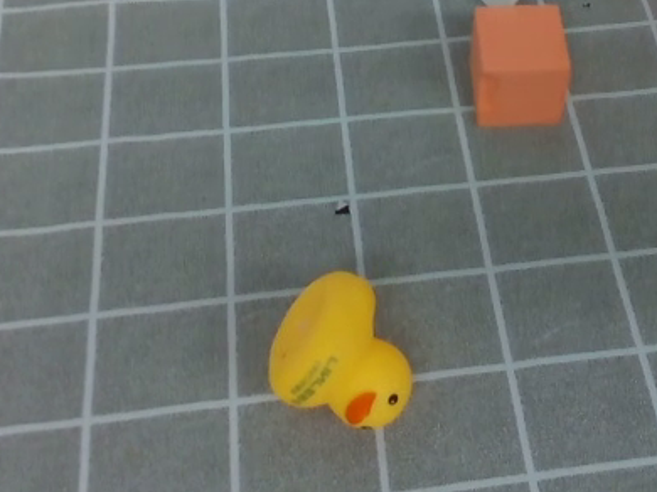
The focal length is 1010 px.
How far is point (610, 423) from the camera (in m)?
0.37
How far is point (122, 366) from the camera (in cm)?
37.5
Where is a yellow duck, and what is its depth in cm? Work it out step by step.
Location: (327, 354)
Endpoints: (280, 325), (409, 369)
Size in pixels = sqrt((409 - 280)^2 + (369 - 325)^2) = 136 px
True size: about 4.8 cm
Distance = focal length * true size / size in pixels = 1010 * 4.8 / 136 = 35.6 cm
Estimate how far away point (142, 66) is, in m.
0.47
